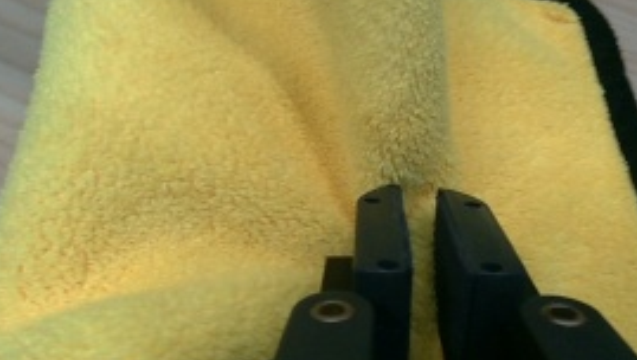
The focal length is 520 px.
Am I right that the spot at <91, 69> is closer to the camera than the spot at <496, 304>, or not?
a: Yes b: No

b: No

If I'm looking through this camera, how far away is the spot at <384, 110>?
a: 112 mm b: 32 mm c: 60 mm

a: 112 mm

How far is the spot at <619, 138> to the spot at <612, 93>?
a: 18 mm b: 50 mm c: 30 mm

a: 18 mm

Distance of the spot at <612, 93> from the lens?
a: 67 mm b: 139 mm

b: 139 mm

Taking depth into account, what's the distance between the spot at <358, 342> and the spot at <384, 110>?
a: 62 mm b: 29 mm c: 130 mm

a: 62 mm

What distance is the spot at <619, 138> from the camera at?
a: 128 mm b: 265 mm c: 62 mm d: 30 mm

a: 128 mm

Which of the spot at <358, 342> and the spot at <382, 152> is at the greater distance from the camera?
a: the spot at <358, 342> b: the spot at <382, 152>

b: the spot at <382, 152>

